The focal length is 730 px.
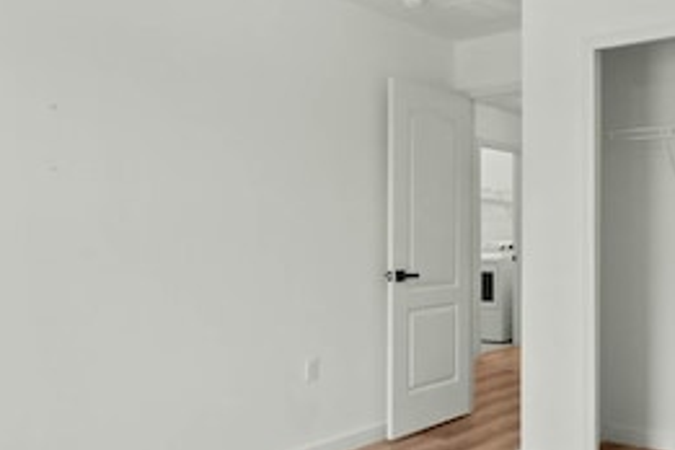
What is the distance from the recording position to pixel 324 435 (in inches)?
163

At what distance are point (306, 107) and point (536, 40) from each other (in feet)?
4.27

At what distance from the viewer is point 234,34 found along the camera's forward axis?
3.80 metres

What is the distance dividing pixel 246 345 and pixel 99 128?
125cm

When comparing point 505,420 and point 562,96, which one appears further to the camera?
point 505,420

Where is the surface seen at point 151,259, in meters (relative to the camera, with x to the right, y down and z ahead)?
(-0.79, 0.16, 3.47)

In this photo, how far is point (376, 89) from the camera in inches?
178

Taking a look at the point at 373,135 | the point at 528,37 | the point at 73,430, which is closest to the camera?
the point at 73,430

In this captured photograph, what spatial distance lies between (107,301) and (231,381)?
2.50 ft

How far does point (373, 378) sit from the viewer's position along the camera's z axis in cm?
446

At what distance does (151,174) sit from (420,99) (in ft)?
6.03

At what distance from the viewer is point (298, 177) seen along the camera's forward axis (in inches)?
161

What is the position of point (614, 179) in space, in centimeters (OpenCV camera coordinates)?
(167, -27, 417)

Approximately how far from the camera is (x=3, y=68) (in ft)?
10.0

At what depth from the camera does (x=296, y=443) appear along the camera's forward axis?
401cm

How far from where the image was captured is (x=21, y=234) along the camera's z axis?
3085mm

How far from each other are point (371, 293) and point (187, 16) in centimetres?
187

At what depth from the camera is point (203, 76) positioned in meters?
3.66

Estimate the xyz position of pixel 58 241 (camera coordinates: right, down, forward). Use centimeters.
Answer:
(-108, 7, 318)

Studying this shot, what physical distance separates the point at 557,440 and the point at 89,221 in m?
2.43

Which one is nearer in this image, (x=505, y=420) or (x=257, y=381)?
(x=257, y=381)

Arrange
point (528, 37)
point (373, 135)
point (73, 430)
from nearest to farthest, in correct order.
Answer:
point (73, 430) < point (528, 37) < point (373, 135)
